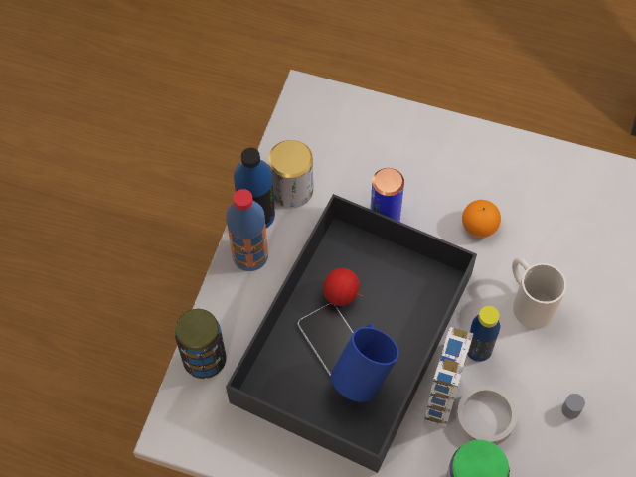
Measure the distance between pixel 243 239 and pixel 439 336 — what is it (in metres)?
0.35

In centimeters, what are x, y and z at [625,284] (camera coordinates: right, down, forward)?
(51.5, 7.7, 191.3)

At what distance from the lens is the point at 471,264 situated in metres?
1.85

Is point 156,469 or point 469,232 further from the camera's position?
point 156,469

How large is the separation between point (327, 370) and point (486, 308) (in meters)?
0.28

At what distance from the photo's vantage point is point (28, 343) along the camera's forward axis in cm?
256.0

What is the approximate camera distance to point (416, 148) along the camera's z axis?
6.696 ft

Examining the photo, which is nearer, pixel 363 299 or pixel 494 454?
pixel 494 454

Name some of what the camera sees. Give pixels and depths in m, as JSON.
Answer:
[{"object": "can", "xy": [388, 193], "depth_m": 1.845}, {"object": "jar", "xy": [200, 343], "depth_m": 1.727}]

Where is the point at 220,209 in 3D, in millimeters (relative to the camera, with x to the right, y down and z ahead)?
(-233, -70, 2718)

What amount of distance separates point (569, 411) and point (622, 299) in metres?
0.24

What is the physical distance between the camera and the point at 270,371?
1.84m

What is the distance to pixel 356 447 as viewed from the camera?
1.71 m

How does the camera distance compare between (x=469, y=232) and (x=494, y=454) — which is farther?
(x=469, y=232)

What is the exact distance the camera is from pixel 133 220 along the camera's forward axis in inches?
106.51

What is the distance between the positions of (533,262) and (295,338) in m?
0.42

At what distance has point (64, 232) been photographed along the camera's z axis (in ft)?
8.83

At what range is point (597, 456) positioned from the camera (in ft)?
5.83
